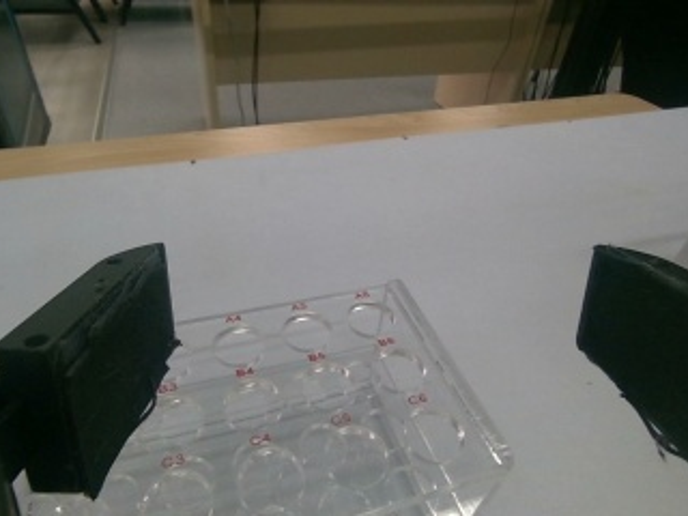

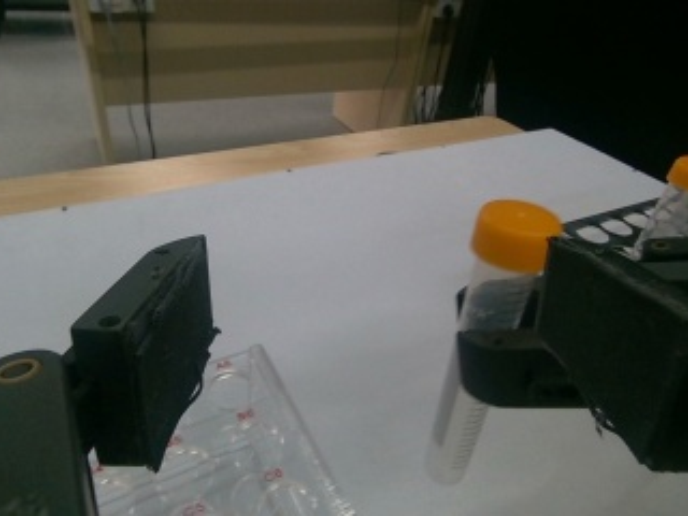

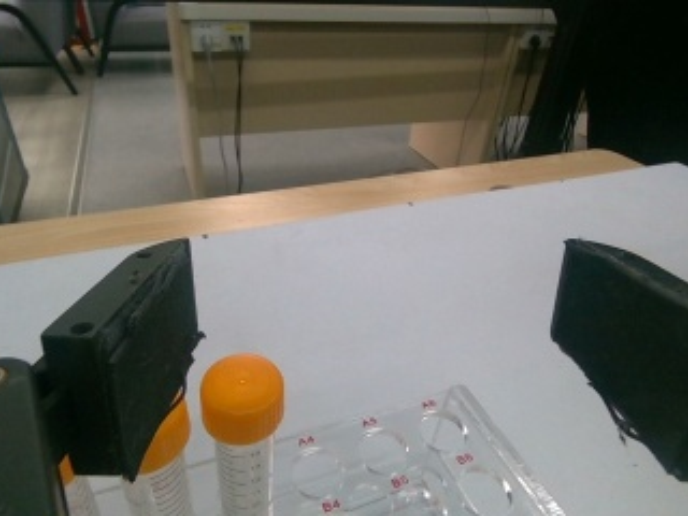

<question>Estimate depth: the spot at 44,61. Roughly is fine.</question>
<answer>The camera's distance to the spot at 44,61 comes out to 2854 millimetres.</answer>
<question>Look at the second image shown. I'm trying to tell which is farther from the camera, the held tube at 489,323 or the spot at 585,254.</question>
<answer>Ranking the held tube at 489,323 and the spot at 585,254 by depth, the farther comes out as the held tube at 489,323.</answer>
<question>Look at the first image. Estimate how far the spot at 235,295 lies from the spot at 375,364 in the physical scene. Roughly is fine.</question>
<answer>The estimated distance from the spot at 235,295 to the spot at 375,364 is 139 millimetres.</answer>
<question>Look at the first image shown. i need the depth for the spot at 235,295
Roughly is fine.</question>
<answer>The spot at 235,295 is at a depth of 272 millimetres.</answer>
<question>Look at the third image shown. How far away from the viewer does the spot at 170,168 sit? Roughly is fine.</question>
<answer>The camera is separated from the spot at 170,168 by 2114 millimetres.</answer>
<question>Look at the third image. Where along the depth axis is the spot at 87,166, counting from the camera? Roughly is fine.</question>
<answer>The spot at 87,166 appears at a camera distance of 2085 millimetres.</answer>
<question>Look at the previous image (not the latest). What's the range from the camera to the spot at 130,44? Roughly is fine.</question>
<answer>From the lens, the spot at 130,44 is about 1335 millimetres away.</answer>
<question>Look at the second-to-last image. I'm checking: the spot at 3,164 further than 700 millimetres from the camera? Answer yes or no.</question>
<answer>Yes</answer>
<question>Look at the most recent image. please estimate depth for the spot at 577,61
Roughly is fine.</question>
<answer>Measured from the camera, the spot at 577,61 is 1409 millimetres away.</answer>
